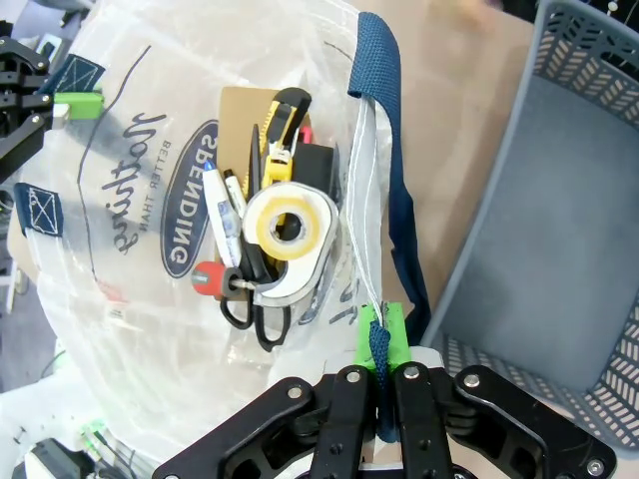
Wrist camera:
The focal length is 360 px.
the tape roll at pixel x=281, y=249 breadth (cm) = 4
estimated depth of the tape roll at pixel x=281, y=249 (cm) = 22
